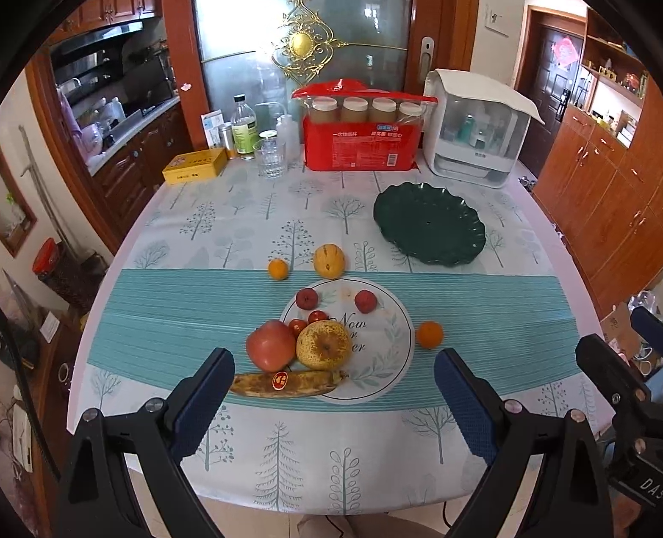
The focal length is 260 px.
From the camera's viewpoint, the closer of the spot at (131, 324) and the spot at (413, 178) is the spot at (131, 324).
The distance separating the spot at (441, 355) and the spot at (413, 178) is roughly 23.7 in.
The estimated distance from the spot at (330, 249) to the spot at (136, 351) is 14.7 in.
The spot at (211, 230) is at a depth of 19.7 in.
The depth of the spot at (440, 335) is 13.1 in.
